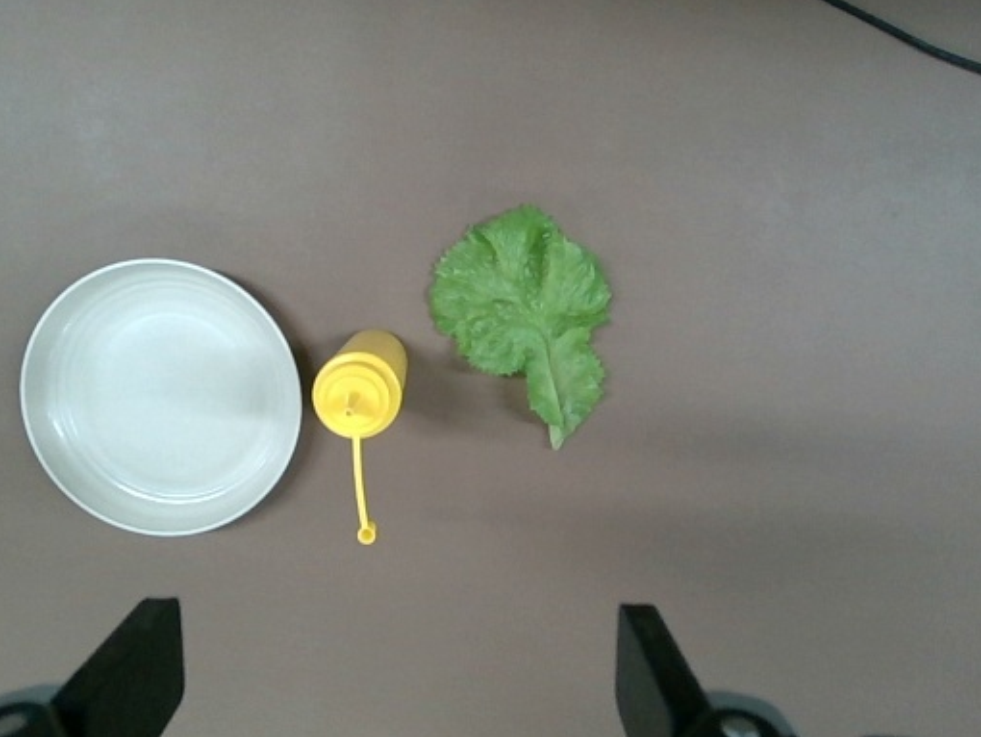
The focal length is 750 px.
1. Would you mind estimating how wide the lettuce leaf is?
Approx. 14.1 centimeters.
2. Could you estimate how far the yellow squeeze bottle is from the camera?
Approx. 38.9 centimeters.
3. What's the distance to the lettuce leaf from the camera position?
Approx. 51.9 centimeters.
